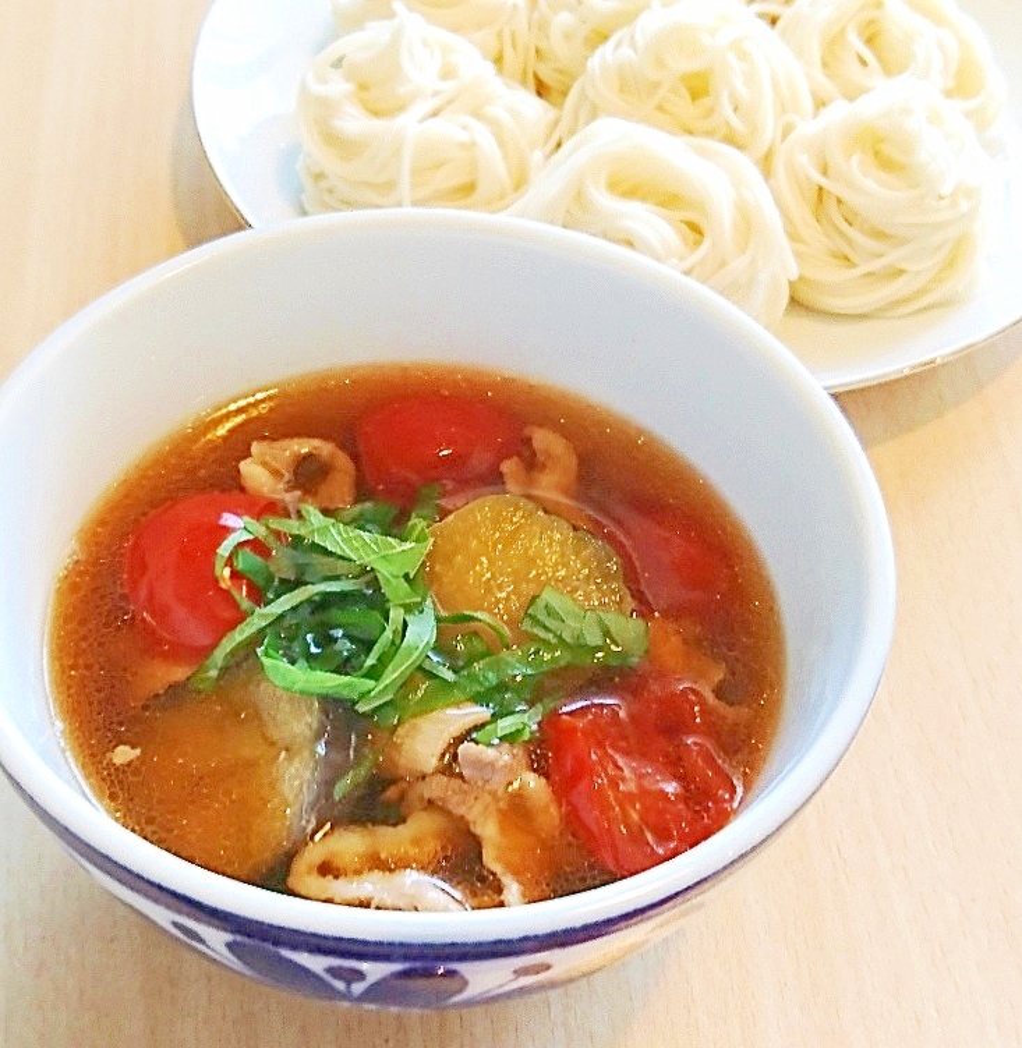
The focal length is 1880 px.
From the camera, how far is the noodle bundle at pixel (672, 209) in cm? Reply in plain English. Answer: Roughly 39.5 centimeters from the viewpoint.
How much distance separates the camera from the shredded green herb in cm? Reply in plain English. Answer: The camera is 27.3 centimeters from the shredded green herb.
Is distance camera to the cherry tomato at pixel (639, 774) smaller than 20 centimeters? Answer: no
The food in broth is how far from the camera in cm? Reply in plain English. Answer: The food in broth sits about 27.1 centimeters away.
In this picture, how far from the camera is the spot at (46, 181) in cm? Reply in plain English. Answer: Depth: 40.0 centimeters.
In three-dimensional space, how far apart are the shredded green herb at pixel (392, 623) and the cherry tomato at pixel (639, 774) in cm? Reply in plain English. Answer: The distance is about 4.2 centimeters.
